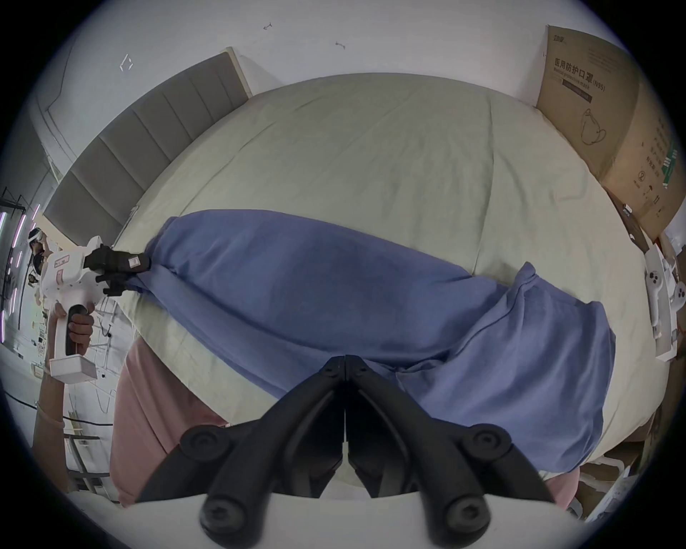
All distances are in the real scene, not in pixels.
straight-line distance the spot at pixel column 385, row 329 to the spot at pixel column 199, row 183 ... 44.9 cm.
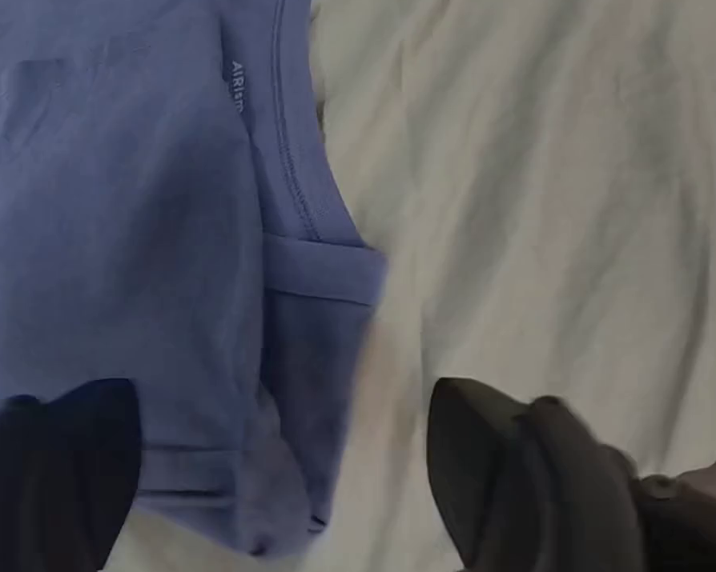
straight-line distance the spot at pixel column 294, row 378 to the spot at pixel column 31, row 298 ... 10.9 cm.
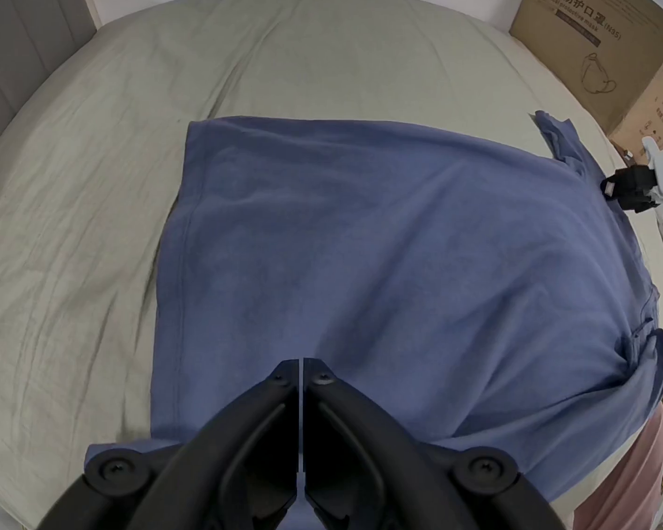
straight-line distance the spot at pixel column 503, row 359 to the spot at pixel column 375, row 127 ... 21.8 cm.
